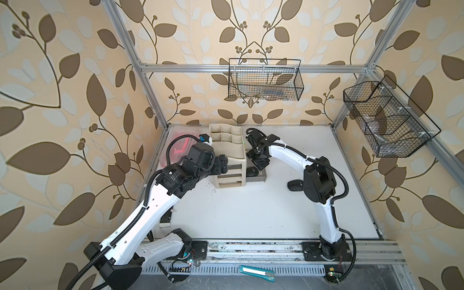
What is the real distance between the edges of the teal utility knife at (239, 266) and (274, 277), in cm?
14.1
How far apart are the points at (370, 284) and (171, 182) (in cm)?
83.1
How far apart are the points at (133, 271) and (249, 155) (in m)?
0.598
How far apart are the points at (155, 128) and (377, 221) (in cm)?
135.2
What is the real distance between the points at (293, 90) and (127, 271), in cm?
96.1
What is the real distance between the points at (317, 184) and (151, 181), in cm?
47.6
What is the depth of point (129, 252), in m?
0.398
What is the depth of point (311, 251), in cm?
74.1
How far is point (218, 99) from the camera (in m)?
1.108
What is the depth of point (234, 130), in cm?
88.7
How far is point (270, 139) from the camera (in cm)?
72.4
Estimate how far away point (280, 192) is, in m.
0.919
